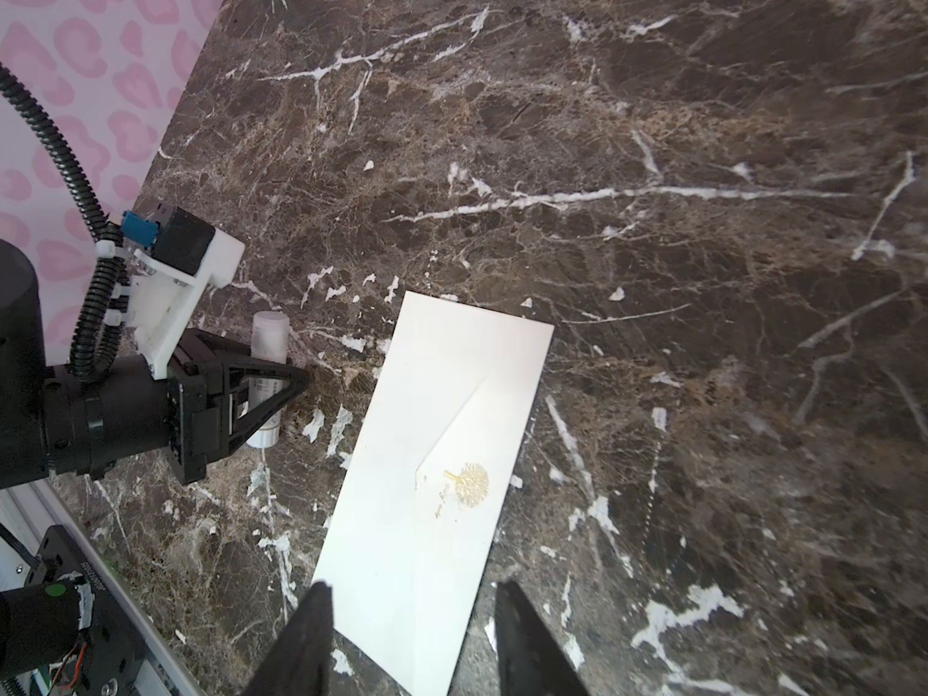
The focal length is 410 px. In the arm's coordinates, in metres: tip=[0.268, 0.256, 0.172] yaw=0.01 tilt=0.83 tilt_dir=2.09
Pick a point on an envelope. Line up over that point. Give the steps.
Envelope: at (403, 557)
Spot straight below the gripper: (544, 487)
Gap right in the picture ~ -0.088 m
Gap up in the picture ~ -0.042 m
Picture right, in the arm's axes = (cos(yaw), sin(yaw)) = (cos(0.01), sin(0.01)) = (1.000, 0.010)
Picture up, in the arm's axes = (-sin(yaw), cos(yaw)) = (-0.010, 1.000)
Move = gap right * picture right + gap up * picture up = -0.088 * (1.000, 0.010) + (-0.042) * (-0.010, 1.000) = (-0.088, -0.043) m
New position = tip + move = (0.268, 0.256) + (-0.088, -0.043) = (0.180, 0.213) m
Length of the move = sqrt((-0.088)**2 + (-0.043)**2) = 0.098 m
Lined up before moving (within 0.02 m)? 0.098 >= 0.02, so no
